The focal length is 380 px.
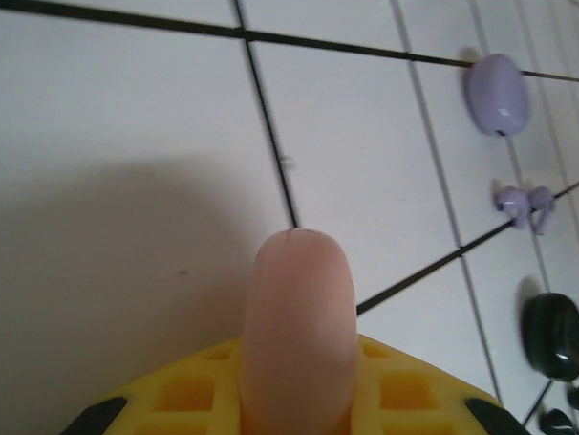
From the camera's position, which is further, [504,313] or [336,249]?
[504,313]

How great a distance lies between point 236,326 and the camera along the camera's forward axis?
4.12 inches

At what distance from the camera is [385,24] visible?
178 millimetres

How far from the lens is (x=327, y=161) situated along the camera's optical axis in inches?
5.42

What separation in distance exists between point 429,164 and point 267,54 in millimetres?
97

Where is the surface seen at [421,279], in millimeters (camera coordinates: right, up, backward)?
(57, -27, -163)

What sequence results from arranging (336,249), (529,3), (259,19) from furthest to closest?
(529,3) → (259,19) → (336,249)

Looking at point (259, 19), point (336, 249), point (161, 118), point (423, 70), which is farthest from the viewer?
point (423, 70)

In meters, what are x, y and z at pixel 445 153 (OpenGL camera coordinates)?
(0.080, 0.033, -0.194)

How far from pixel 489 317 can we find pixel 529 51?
0.800 feet

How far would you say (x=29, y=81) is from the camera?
0.08 meters

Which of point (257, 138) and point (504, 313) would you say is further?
point (504, 313)

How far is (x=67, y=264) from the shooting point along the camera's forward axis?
8.2 centimetres

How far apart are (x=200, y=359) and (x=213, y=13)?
0.10 m

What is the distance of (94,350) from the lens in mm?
82

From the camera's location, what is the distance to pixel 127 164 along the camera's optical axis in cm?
9.3

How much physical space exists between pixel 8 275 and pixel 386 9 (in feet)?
0.61

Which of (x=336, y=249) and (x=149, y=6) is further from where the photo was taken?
(x=149, y=6)

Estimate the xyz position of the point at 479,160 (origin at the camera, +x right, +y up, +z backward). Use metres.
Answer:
(0.110, 0.033, -0.217)

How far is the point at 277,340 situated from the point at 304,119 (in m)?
0.09

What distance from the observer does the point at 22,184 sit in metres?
0.08

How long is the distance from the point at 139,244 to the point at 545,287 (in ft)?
0.86

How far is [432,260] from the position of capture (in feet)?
0.56
